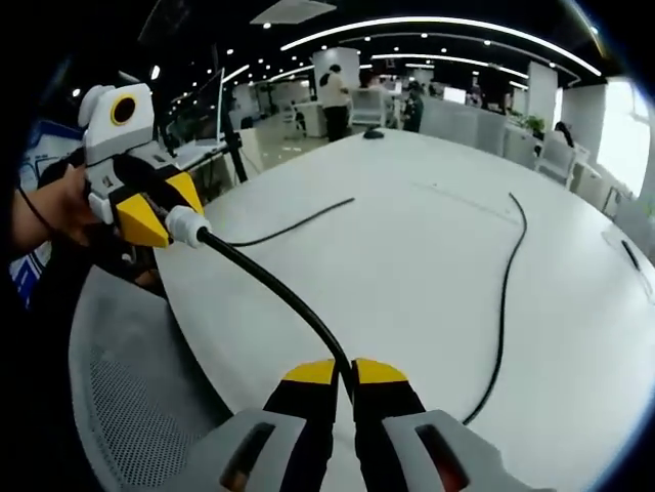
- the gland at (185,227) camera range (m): 0.10
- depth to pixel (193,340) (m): 0.24
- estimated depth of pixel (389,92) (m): 2.30
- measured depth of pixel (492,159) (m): 0.69
